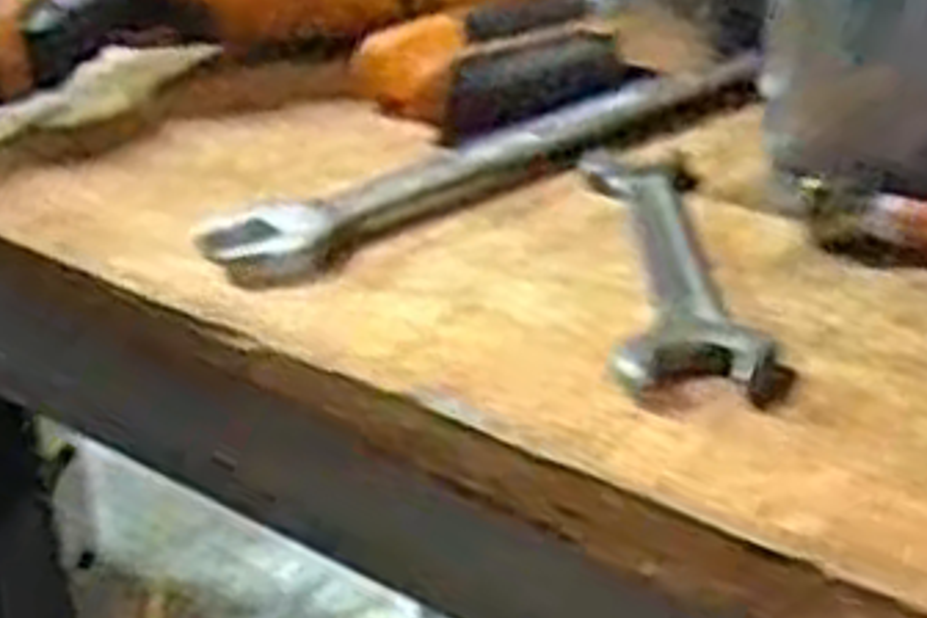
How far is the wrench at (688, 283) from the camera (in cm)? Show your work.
Edge pixels: (625, 157), (754, 407)
Real size across the view ~ 5.5 cm
Size in pixels = sqrt((754 - 625)**2 + (407 - 157)**2) = 281 px
Focal length ~ 1900 px
Distance from the camera = focal length * real size / size in pixels = 1900 * 5.5 / 281 = 37.2 cm
